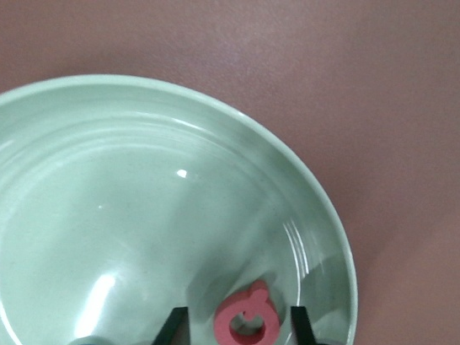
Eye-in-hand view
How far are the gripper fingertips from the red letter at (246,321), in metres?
0.004 m.
